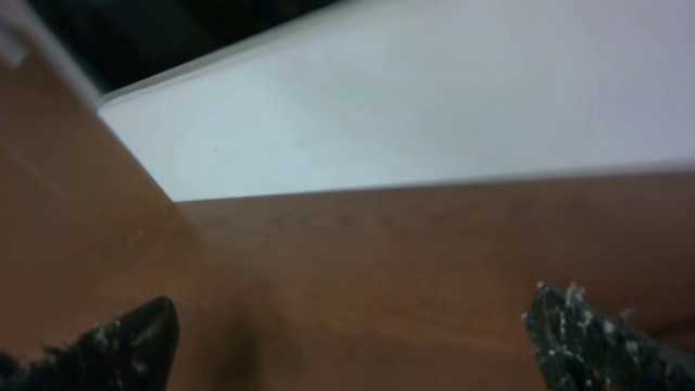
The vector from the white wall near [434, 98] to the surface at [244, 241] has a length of 20.8 in.
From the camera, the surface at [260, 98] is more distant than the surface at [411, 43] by 7.4 in.
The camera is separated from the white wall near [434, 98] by 25.0 in.
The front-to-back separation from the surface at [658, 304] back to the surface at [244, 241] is 16.6 in.
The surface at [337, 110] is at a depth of 28.6 in.
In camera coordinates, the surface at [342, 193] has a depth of 32.6 in.
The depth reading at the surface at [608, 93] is 21.0 in.
